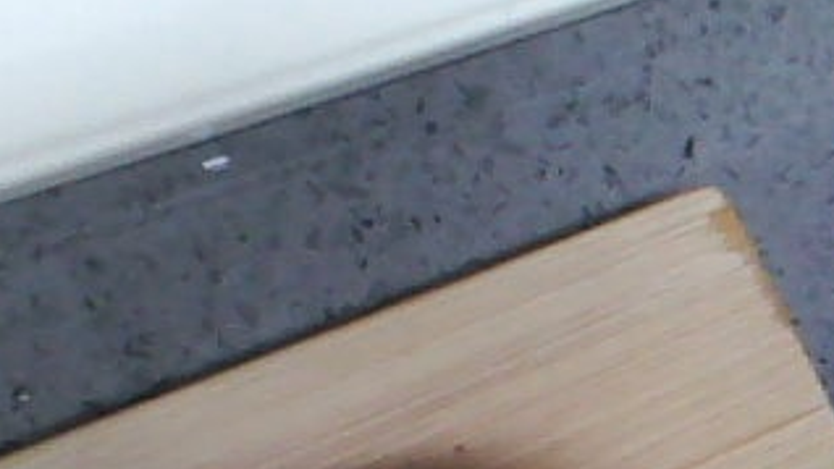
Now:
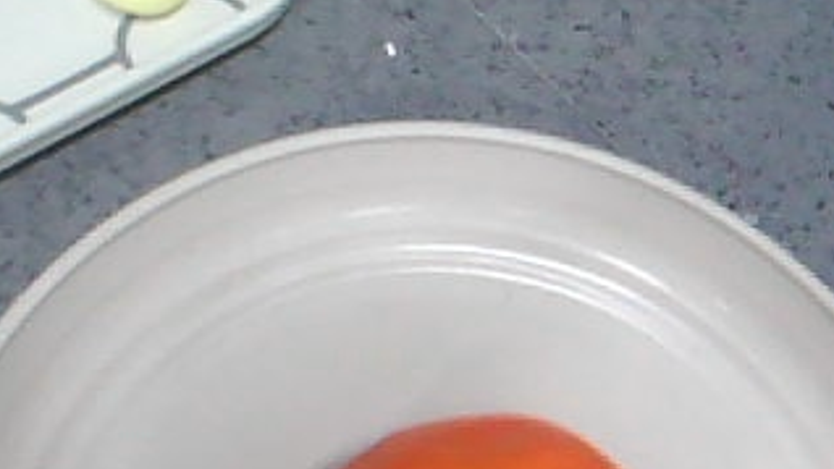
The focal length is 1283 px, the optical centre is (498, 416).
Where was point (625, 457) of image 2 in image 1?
out of view
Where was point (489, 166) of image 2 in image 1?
out of view
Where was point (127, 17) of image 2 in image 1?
out of view
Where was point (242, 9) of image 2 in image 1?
out of view
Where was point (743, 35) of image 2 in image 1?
out of view
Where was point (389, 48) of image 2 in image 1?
out of view
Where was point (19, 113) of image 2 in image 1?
out of view
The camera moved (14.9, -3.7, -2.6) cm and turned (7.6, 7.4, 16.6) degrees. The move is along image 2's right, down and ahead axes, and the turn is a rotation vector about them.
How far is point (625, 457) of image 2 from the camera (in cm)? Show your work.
Same point in image 1: out of view, so can't triangulate
Estimated depth ≈ 27.4 cm
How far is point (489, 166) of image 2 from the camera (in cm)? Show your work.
Same point in image 1: out of view, so can't triangulate
Estimated depth ≈ 26.6 cm
